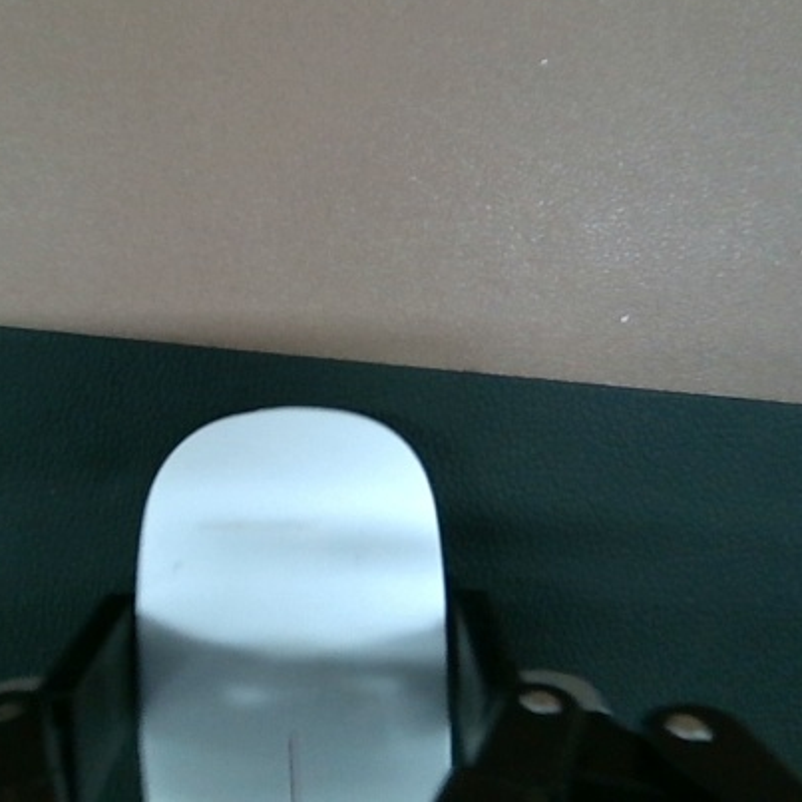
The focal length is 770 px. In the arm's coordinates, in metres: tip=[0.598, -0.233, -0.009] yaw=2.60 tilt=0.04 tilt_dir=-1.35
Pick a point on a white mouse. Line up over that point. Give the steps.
White mouse: at (293, 522)
Where the gripper would land: (298, 624)
Error right in the image ≈ 0.002 m
Error up in the image ≈ 0.028 m
Image right, in the arm's axes = (cos(yaw), sin(yaw)) = (cos(2.60), sin(2.60)) = (-0.857, 0.516)
Image up, in the arm's axes = (-sin(yaw), cos(yaw)) = (-0.516, -0.857)
Move = error right × image right + error up × image up = 0.002 × (-0.857, 0.516) + 0.028 × (-0.516, -0.857) = (-0.016, -0.023) m
Goal = tip + move = (0.598, -0.233) + (-0.016, -0.023) = (0.582, -0.256) m
Length of the move = √((-0.016)² + (-0.023)²) = 0.028 m
Lined up before moving (within 0.02 m)? 0.028 ≥ 0.02, so no
